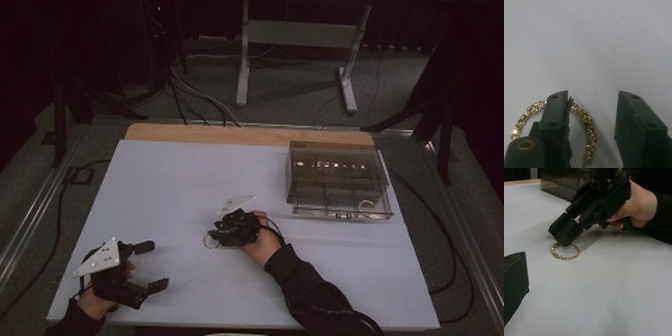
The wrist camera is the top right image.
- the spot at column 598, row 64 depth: 14.1 cm
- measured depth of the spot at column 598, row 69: 13.9 cm
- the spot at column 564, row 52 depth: 14.6 cm
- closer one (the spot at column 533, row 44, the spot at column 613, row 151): the spot at column 613, row 151
